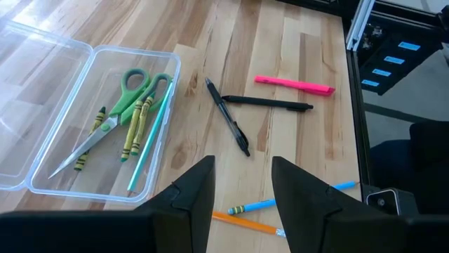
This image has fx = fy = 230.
Operator: From the camera's view, to reach the orange pencil at (220, 216), which way must the green-handled scissors at (121, 113) travel horizontally?
1) left
2) right
Robot: 2) right
Operator: As the image shows it, is the orange pencil at (220, 216) left or right of the yellow crayon at (81, 160)?
1) right
2) left
Robot: 1) right
Operator: For the green-handled scissors at (121, 113) to reach the orange pencil at (220, 216), which vertical direction in the image does it need to move?
1) down
2) up
Robot: 1) down
